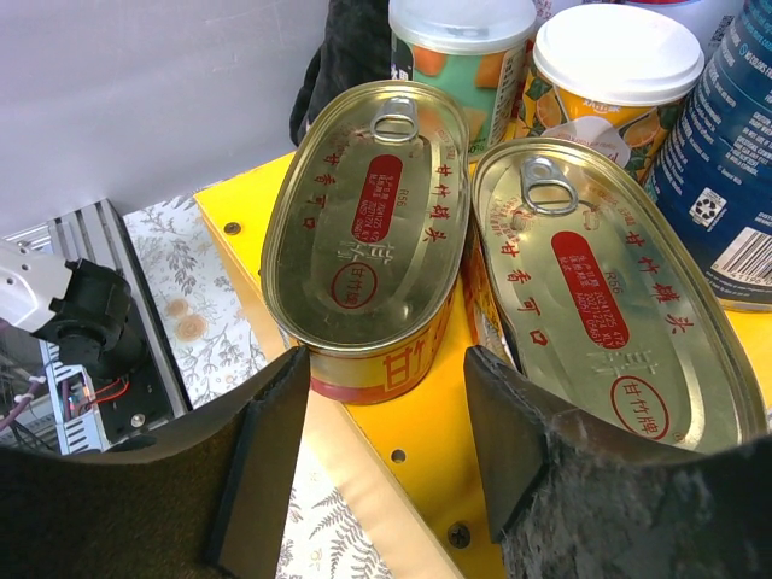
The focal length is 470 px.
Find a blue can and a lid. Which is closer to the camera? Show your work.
Blue can: pixel (708, 181), depth: about 17.2 cm
Lid: pixel (451, 27), depth: about 20.3 cm
Comparison: 17.2 < 20.3
Closer to the camera: blue can
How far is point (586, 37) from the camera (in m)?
0.191
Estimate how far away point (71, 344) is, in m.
0.456
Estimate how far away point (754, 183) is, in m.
0.159
